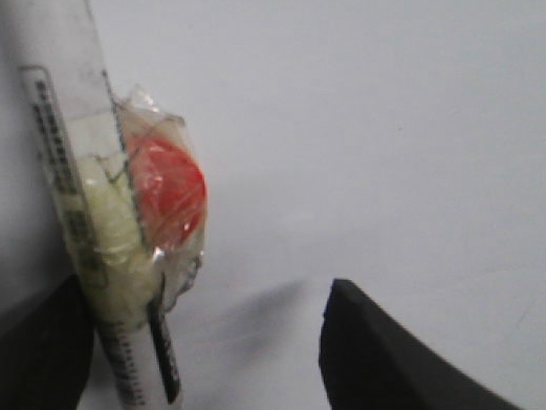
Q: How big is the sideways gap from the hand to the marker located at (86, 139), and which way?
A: left 0.021 m
